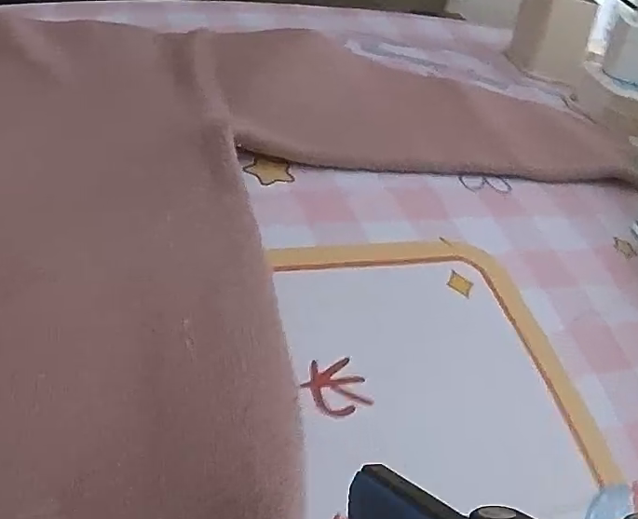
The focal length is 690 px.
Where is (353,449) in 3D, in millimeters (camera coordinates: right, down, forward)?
(13, 63, 230)

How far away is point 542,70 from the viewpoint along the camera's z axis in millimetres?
520

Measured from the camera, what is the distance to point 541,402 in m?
0.27

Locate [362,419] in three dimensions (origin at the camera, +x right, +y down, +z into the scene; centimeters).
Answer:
(1.7, 5.5, 24.0)

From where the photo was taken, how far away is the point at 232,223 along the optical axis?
29.3 cm

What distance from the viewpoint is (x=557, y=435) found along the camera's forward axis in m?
0.25

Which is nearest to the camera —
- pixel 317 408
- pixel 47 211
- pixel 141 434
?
pixel 141 434

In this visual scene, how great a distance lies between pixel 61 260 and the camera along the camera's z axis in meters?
0.26

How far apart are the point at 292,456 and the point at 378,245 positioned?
0.430 feet

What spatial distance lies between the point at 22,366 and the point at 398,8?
719mm

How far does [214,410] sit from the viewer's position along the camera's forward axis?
0.720 ft

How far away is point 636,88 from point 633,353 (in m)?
0.26

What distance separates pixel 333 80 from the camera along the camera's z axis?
1.372ft

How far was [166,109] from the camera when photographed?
361 millimetres

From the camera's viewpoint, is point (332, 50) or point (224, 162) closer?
point (224, 162)

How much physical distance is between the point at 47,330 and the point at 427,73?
343 mm

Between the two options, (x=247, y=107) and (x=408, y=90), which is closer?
(x=247, y=107)

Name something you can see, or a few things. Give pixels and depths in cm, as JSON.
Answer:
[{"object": "pencil holder", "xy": [557, 31], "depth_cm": 50.0}, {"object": "sweater", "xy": [40, 320], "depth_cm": 23.4}]
